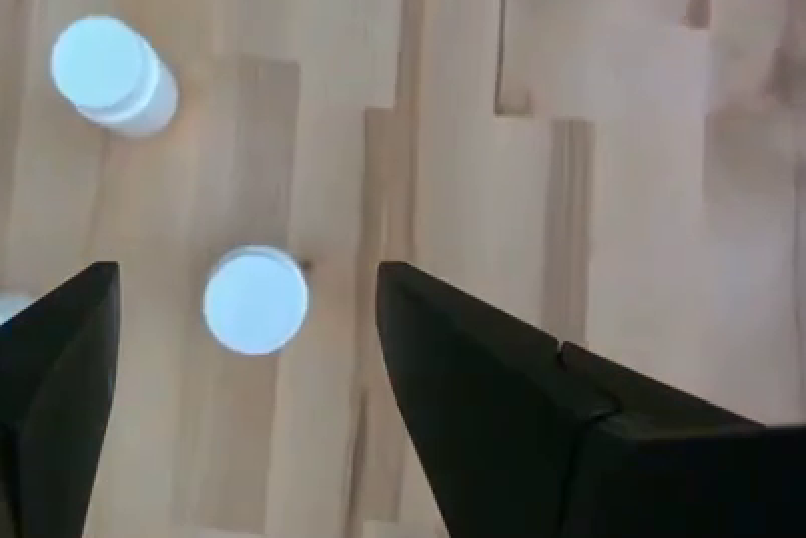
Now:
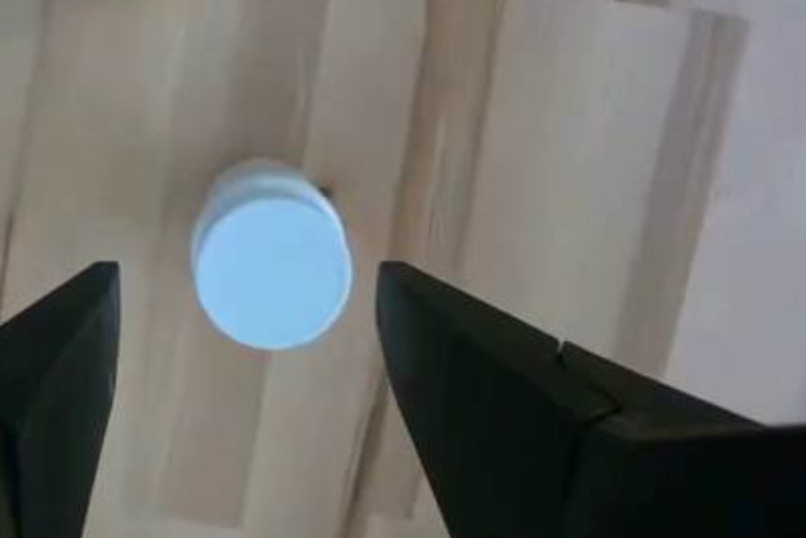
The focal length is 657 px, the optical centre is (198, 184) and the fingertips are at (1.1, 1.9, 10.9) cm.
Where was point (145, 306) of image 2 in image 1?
[182, 359]
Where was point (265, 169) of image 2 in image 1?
[256, 249]
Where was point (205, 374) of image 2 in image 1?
[227, 405]
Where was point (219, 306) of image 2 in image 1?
[223, 327]
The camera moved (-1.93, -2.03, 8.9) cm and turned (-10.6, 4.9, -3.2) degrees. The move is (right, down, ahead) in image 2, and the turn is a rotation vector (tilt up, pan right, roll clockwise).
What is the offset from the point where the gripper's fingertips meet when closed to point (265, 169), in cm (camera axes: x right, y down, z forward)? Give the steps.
In image 1: (256, 249)
Lens distortion: small
With the camera's turn undone = (256, 249) rotated by (10.6, -4.9, 3.2) degrees = (199, 129)
Parallax in x = 199 - 265 = -66 px
Pixels from centre = 199 - 198 = 1 px
Depth = (focal length · move right - pixels from centre · move ahead) / parallax = (657 · (-1.93) - 1 · 8.9) / (-66) = (-1268.01 - 8.9) / (-66) = -1276.91 / (-66) = 19.3 cm
Right of the camera = (x - centre x) · depth / focal length = (265 - 198) · 19.3 / 657 = 2.0 cm
Down from the camera = (y - centre y) · depth / focal length = (169 - 184) · 19.3 / 657 = -0.4 cm
From the fingertips = (right, down, depth) - fingertips = (2.0, -0.4, 19.3) - (1.1, 1.9, 10.9) = (0.9, -2.3, 8.4) cm
Between the fingers? no
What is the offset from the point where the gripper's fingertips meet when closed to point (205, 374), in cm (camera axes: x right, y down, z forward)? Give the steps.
In image 1: (227, 405)
Lens distortion: small
With the camera's turn undone = (227, 405) rotated by (10.6, -4.9, 3.2) degrees = (162, 276)
Parallax in y = 276 - 374 = -98 px
Pixels from centre = 276 - 184 = 92 px
Depth = (focal length · move down - pixels from centre · move ahead) / parallax = (657 · (-2.03) - 92 · 8.9) / (-98) = (-1333.71 - 818.8) / (-98) = -2152.51 / (-98) = 22.0 cm
Right of the camera = (x - centre x) · depth / focal length = (205 - 198) · 22.0 / 657 = 0.2 cm
Down from the camera = (y - centre y) · depth / focal length = (374 - 184) · 22.0 / 657 = 6.4 cm
From the fingertips = (right, down, depth) - fingertips = (0.2, 6.4, 22.0) - (1.1, 1.9, 10.9) = (-0.9, 4.5, 11.1) cm
Between the fingers? no
